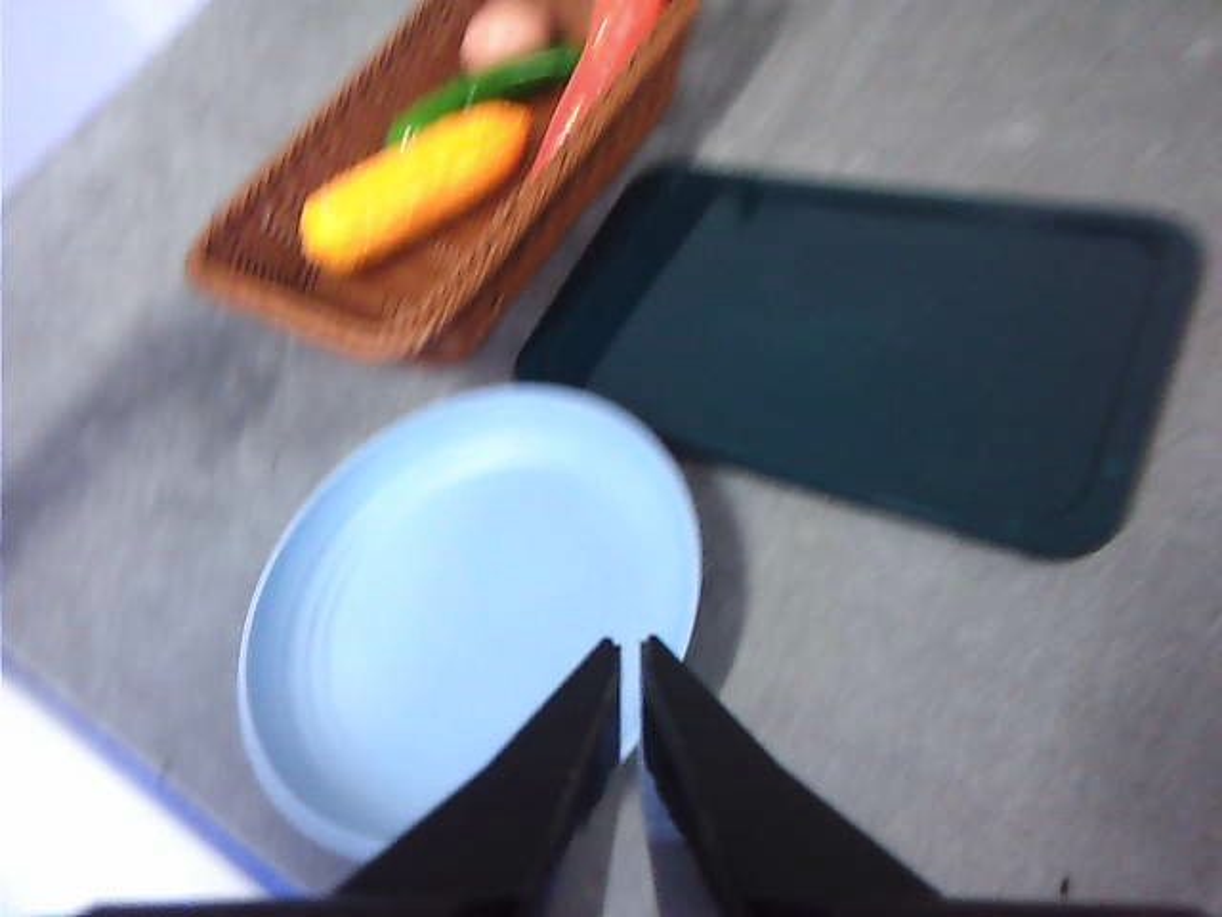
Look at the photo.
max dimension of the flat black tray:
267 millimeters
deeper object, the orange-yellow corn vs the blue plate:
the orange-yellow corn
